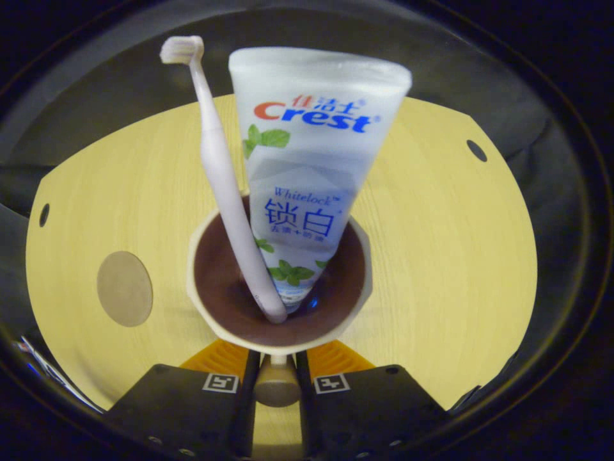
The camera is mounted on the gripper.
> please estimate depth for the point at (200, 219)
A rough figure will do.
7 inches.
> please estimate depth for the point at (370, 340)
A rough figure will do.
6 inches.
> please estimate depth for the point at (439, 264)
A rough figure will do.
7 inches.
